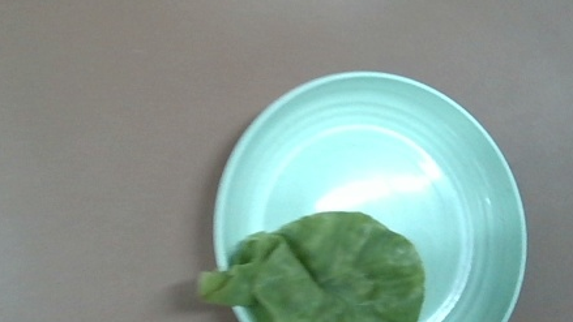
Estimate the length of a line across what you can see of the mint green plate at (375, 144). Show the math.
Actual size ≈ 19.9 cm
Opposite edges: (243, 136), (522, 279)
Size in pixels = √((522 − 243)² + (279 − 136)²) = 314 px
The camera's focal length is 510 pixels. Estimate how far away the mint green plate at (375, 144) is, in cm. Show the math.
Depth = focal length × actual size ÷ size in pixels = 510 × 19.9 ÷ 314 = 32.3 cm
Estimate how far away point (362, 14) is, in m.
0.36
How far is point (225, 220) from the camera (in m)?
0.30
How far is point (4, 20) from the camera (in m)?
0.31
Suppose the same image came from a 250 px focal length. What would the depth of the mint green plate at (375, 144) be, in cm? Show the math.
Depth = focal length × actual size ÷ size in pixels = 250 × 19.9 ÷ 314 = 15.8 cm
